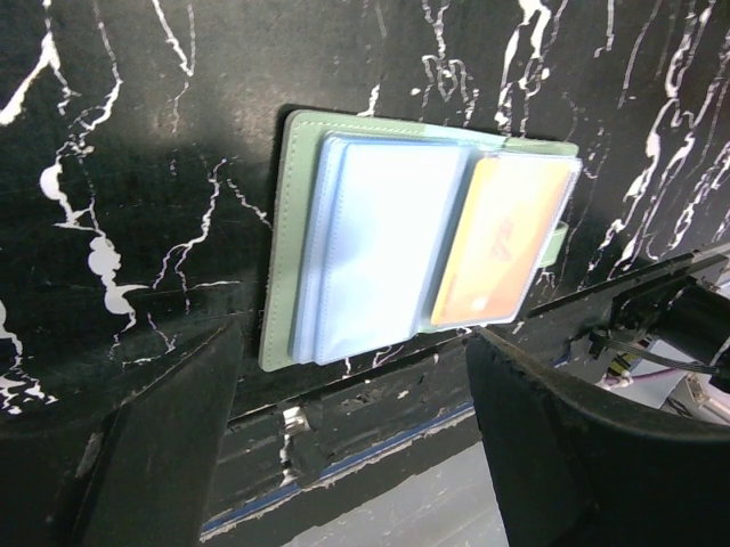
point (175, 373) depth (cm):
10
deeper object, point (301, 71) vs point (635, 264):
point (635, 264)
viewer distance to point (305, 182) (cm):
15
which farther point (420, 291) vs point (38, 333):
point (420, 291)
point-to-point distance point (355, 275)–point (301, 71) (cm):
8
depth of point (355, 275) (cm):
18
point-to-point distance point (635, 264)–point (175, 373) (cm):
37
